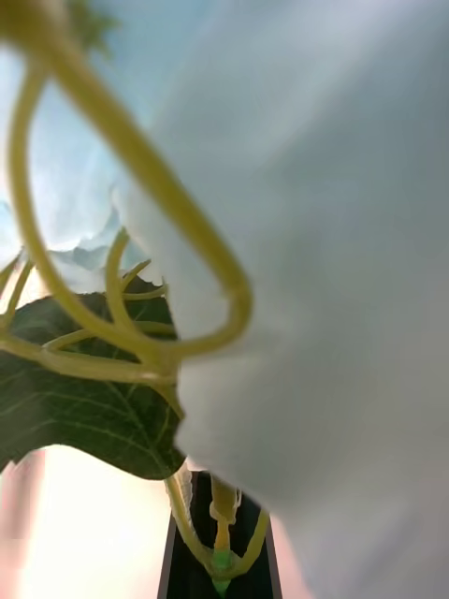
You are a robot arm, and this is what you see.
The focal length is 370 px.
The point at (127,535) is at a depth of 29.0 cm.
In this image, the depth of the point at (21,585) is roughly 28.8 cm.
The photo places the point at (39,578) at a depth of 28.8 cm.
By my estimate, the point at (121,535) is 29.0 cm from the camera.
